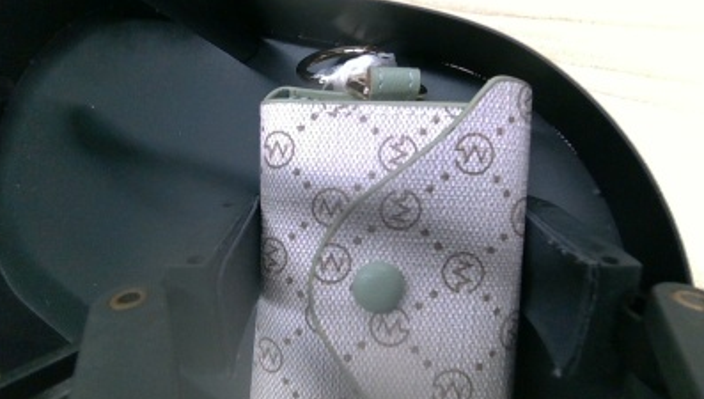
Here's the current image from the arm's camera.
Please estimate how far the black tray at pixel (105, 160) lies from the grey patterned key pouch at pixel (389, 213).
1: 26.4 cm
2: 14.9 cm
2
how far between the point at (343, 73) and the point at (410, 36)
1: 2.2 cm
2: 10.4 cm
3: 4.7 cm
1
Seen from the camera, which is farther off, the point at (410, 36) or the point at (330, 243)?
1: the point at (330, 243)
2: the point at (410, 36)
2
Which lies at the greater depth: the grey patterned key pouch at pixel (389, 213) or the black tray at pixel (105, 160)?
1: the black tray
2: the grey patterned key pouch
1
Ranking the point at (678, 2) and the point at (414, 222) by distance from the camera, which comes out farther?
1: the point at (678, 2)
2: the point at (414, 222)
1
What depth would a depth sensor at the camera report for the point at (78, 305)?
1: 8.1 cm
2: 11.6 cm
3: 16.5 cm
3
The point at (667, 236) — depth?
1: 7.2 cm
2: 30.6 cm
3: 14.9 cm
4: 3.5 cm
1
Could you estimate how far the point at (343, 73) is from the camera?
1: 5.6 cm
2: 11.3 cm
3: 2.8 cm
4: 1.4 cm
2
